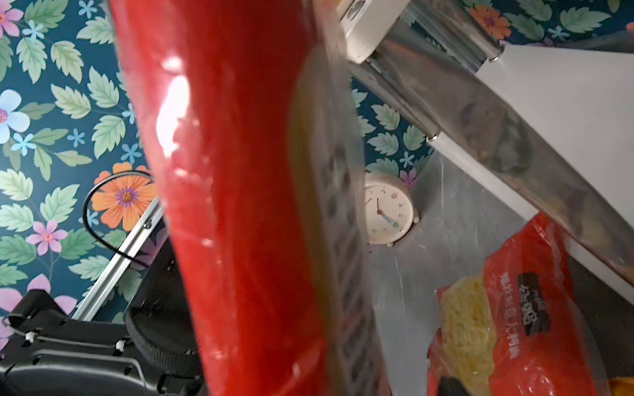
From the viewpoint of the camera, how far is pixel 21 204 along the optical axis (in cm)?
74.0

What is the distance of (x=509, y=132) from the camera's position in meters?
0.23

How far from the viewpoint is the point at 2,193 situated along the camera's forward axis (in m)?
0.73

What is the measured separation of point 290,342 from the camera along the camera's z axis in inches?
2.42

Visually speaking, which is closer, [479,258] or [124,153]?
[479,258]

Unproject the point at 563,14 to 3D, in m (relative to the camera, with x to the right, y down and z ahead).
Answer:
(0.390, -0.273, 0.615)

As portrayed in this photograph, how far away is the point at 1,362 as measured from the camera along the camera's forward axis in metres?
0.38

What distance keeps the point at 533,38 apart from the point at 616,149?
1.357 ft

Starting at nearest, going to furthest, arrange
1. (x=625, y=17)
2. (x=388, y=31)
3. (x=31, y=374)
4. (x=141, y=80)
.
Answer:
(x=141, y=80), (x=388, y=31), (x=31, y=374), (x=625, y=17)

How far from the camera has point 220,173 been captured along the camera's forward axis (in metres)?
0.06

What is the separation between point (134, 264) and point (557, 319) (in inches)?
27.81

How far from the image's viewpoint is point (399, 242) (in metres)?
0.75

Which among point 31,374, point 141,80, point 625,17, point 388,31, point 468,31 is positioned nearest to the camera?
point 141,80

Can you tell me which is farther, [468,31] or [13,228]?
[13,228]

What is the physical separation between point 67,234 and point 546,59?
840 millimetres

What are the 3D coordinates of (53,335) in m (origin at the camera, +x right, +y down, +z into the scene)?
(-0.238, 0.114, 0.385)

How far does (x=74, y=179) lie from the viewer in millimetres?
754

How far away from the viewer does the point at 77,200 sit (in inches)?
29.93

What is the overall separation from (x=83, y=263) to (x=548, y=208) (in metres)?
0.79

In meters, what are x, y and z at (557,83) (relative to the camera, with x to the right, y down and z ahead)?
(0.304, -0.136, 0.498)

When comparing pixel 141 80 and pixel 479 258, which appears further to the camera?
pixel 479 258

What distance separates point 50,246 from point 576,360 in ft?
2.67

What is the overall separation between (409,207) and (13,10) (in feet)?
2.48
